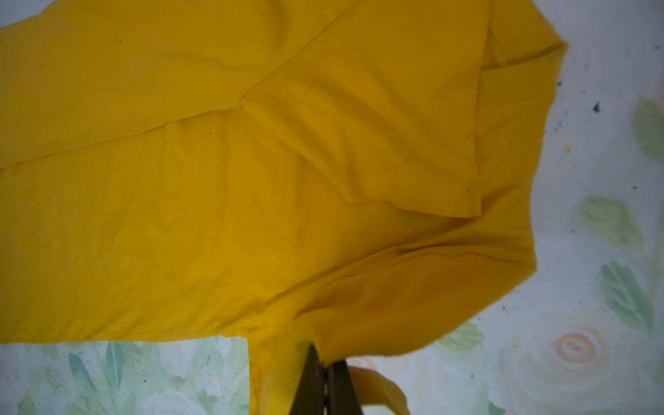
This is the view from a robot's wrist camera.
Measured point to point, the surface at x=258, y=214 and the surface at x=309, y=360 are 5 inches apart.
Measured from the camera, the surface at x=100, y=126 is 9 inches away.
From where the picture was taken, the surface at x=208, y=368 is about 9 inches away.
